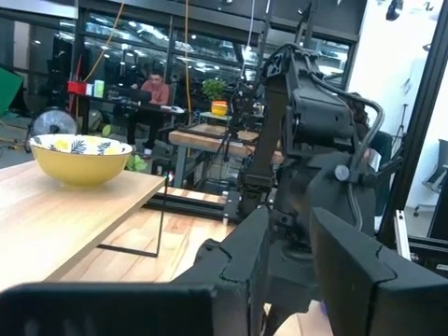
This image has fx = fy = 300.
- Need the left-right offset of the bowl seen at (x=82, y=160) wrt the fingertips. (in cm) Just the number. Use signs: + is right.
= -22.6
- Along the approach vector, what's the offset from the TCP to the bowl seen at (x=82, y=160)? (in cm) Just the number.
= 24.1
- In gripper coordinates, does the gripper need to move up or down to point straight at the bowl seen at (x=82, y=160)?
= down
